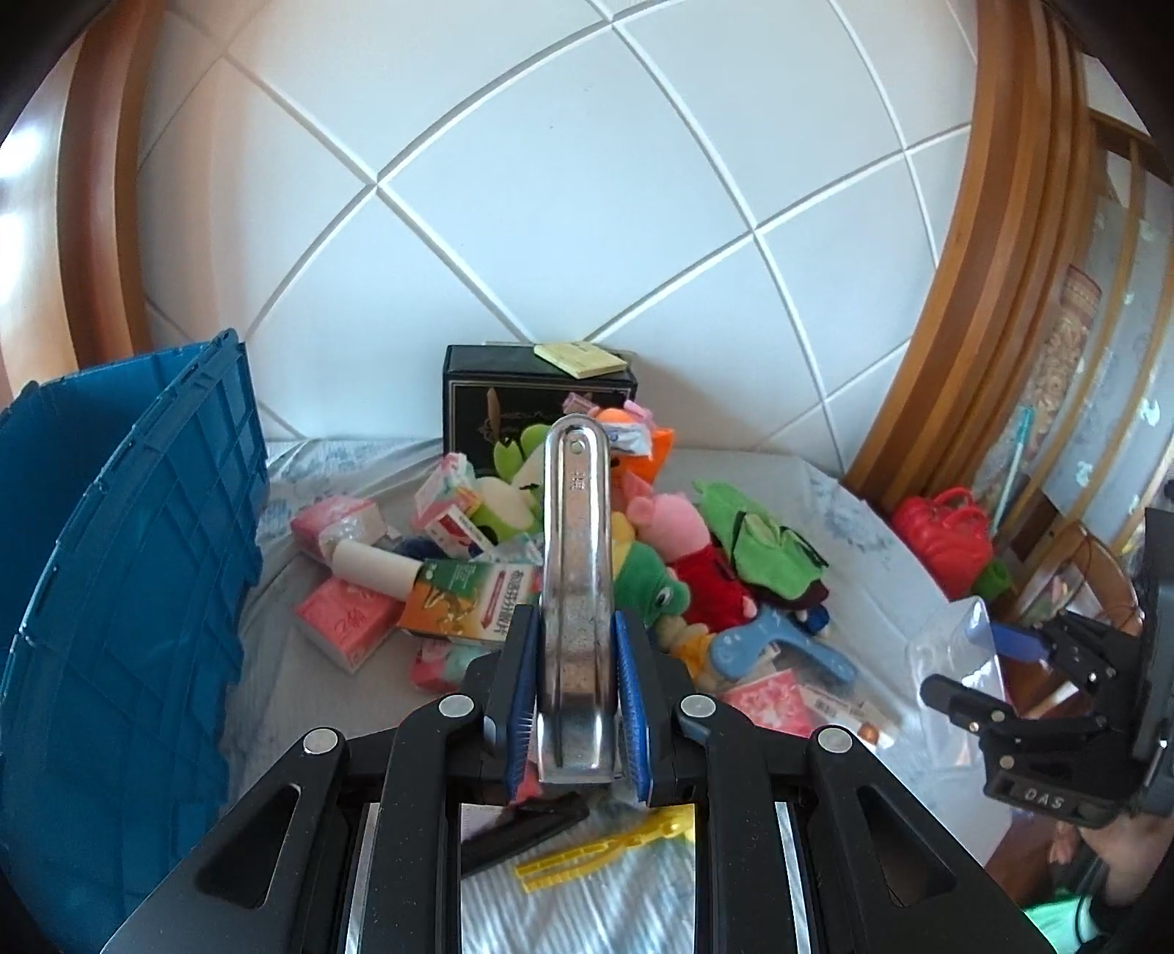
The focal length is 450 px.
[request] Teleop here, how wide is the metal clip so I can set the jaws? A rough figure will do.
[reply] Approximately 2 cm.
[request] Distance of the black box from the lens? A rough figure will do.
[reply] It's roughly 62 cm from the lens.
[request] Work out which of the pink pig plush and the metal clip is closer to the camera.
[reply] It looks like the metal clip is nearer.
